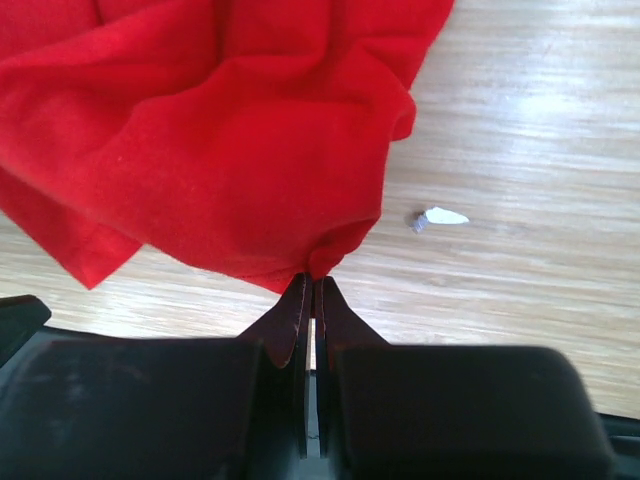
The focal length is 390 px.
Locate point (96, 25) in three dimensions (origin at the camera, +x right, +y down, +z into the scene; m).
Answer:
(-0.084, -0.080, 0.145)

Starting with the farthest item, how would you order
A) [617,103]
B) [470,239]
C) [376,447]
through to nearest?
[470,239], [617,103], [376,447]

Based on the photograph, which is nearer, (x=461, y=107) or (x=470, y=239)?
(x=461, y=107)

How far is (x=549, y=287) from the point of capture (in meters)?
0.163

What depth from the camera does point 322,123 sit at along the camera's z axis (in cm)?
13.5

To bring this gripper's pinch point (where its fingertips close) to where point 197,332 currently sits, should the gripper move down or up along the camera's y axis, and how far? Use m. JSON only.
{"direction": "down", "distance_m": 0.032}

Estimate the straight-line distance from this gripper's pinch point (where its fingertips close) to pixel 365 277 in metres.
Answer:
0.036

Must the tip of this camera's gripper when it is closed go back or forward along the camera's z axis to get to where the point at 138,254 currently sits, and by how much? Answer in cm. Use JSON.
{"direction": "forward", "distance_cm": 4.6}

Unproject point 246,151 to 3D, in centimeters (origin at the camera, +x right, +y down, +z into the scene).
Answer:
(-2.6, -3.0, 13.5)

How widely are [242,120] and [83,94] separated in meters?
0.063

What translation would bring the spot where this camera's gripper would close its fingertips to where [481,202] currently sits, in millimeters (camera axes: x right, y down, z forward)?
(65, -32, 3)

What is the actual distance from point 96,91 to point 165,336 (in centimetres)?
13.1

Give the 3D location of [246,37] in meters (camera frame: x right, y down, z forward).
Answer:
(-0.026, -0.071, 0.136)

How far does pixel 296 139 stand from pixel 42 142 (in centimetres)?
9.6

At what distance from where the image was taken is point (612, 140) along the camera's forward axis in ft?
0.441

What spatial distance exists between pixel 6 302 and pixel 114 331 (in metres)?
0.074

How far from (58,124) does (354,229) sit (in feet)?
0.383

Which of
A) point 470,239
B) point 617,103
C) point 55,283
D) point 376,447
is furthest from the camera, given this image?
point 55,283

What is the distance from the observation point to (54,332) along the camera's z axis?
0.233 m

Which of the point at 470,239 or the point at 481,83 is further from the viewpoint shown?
the point at 470,239

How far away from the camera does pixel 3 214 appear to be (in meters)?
0.200

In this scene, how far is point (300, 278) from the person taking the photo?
0.456ft

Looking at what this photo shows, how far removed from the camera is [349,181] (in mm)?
136

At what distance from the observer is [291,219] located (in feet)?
0.457

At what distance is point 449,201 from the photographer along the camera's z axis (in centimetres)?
15.4

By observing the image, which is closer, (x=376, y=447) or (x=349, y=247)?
(x=376, y=447)

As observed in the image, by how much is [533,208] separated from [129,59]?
0.161 m
